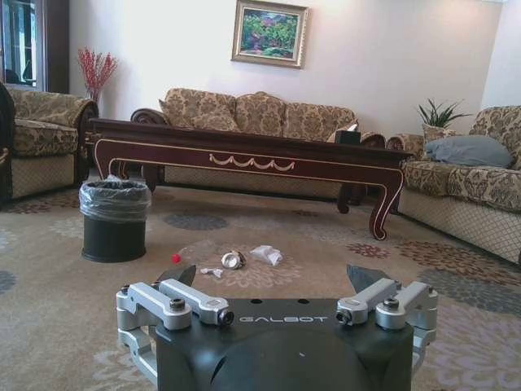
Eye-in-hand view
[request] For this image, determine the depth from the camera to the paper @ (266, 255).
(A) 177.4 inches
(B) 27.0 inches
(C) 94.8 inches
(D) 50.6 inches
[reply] D
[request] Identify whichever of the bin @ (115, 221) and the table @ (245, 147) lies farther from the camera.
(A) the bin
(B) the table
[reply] B
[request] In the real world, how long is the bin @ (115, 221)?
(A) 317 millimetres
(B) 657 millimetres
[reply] A
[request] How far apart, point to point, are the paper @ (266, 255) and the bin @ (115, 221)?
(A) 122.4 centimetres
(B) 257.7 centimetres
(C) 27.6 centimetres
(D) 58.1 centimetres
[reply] D
